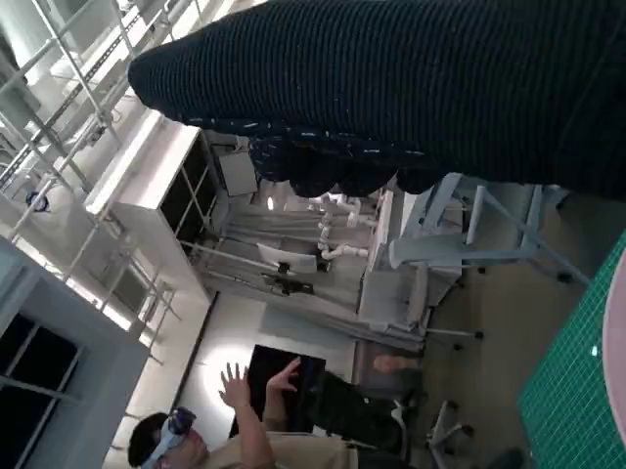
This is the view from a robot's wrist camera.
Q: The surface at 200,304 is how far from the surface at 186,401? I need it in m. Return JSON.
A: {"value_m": 1.05}
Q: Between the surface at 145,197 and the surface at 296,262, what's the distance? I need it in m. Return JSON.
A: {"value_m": 1.41}
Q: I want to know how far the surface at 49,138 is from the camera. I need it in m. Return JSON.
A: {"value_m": 2.42}
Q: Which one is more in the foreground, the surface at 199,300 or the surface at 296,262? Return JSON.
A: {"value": "surface at 296,262"}
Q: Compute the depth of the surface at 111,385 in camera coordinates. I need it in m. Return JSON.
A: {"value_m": 3.18}
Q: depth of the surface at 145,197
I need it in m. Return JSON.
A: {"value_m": 3.06}
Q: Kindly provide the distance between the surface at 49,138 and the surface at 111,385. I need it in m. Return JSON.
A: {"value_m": 1.98}
